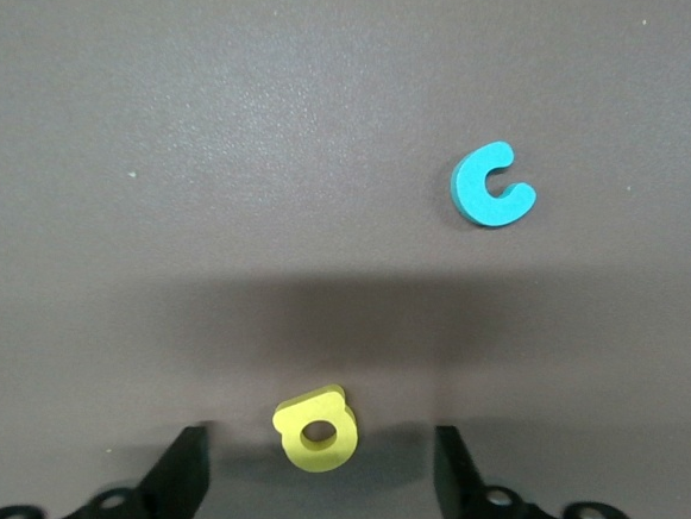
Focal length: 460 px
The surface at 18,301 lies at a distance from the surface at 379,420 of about 12.5 centimetres.
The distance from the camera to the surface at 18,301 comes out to 14.9 centimetres.
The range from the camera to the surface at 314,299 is 15.0 centimetres.
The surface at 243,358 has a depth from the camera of 15.2 centimetres.
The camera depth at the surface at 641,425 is 15.6 centimetres.
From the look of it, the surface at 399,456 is 15.6 centimetres from the camera.
